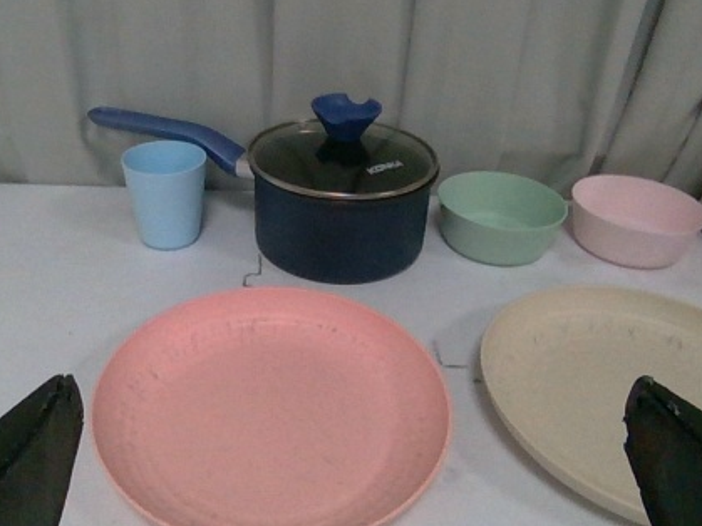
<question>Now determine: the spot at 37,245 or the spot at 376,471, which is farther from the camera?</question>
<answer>spot at 37,245</answer>
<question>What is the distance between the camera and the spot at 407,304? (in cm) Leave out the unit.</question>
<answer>57.3</answer>
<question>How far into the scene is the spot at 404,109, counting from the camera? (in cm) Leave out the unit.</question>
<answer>65.7</answer>
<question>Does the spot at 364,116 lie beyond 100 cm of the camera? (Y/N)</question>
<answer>N</answer>
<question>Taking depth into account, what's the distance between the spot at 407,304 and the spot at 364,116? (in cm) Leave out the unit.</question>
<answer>16.2</answer>
